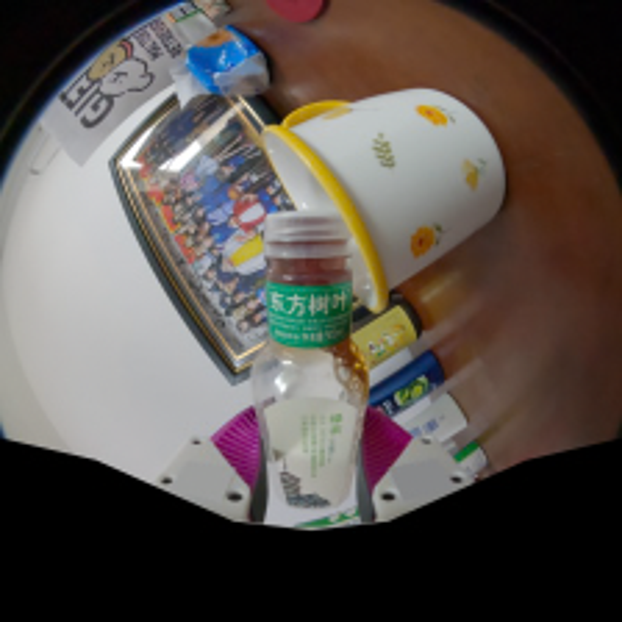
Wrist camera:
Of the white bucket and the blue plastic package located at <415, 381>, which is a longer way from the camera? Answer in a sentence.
Comparing the blue plastic package located at <415, 381> and the white bucket, the more distant object is the blue plastic package.

